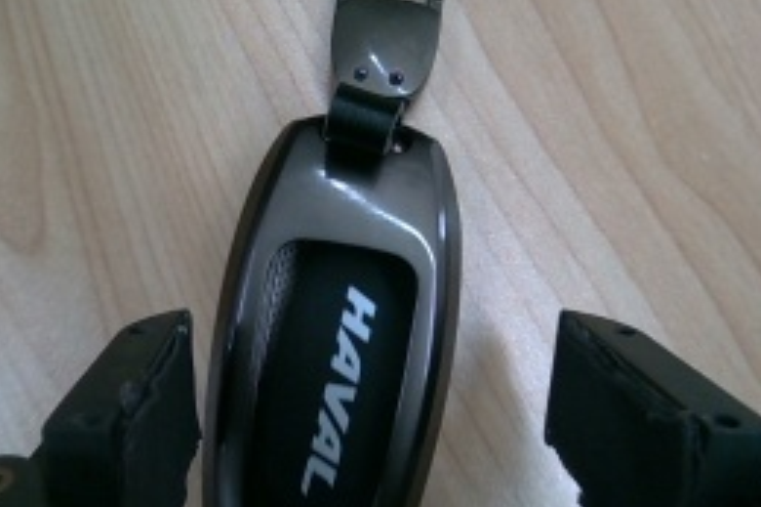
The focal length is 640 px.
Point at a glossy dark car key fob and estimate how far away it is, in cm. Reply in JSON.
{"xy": [343, 276], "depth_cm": 11.1}
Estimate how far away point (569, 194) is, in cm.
12.7
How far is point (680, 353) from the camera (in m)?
0.12
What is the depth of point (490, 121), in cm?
12.8
